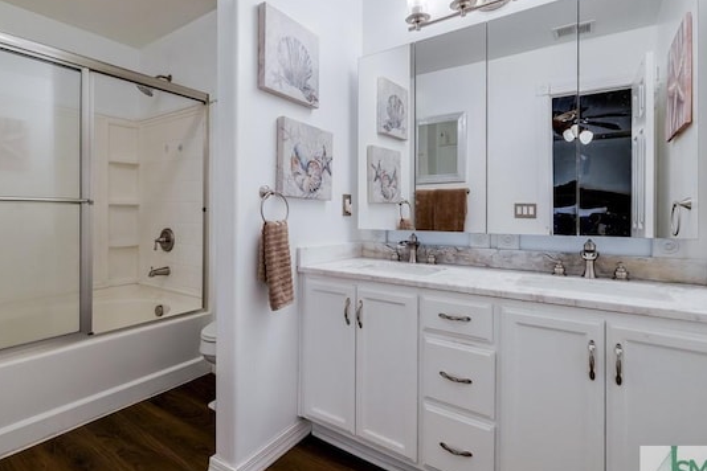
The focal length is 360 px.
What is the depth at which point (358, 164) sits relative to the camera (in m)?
2.18

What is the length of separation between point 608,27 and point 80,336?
3.10 meters

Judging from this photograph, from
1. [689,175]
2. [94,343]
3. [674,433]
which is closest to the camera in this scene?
[674,433]

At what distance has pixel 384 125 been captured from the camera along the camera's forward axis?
2.09m

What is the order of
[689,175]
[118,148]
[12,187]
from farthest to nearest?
1. [118,148]
2. [12,187]
3. [689,175]

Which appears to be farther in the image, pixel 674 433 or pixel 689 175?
pixel 689 175

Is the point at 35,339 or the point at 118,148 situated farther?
the point at 118,148

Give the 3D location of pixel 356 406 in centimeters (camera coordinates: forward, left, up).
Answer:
(168, -2, -78)

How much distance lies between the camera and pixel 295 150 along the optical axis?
173 centimetres

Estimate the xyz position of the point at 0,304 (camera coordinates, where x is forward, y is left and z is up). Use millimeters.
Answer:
(2452, 2386, -465)

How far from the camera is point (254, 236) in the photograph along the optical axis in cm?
160

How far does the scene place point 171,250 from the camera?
302cm

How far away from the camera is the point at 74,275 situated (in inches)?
100

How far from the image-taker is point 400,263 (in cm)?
202

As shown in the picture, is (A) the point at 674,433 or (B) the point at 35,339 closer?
(A) the point at 674,433

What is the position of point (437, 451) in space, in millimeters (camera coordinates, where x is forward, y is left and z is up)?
(1470, -334, -855)

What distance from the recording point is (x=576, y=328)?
1173 millimetres

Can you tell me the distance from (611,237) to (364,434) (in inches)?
54.6

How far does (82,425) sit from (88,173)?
143 centimetres

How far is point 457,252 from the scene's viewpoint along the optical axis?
77.2 inches

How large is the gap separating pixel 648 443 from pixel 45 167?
357 cm

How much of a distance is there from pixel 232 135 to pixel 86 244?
4.66 ft

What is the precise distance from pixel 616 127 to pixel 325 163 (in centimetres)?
133
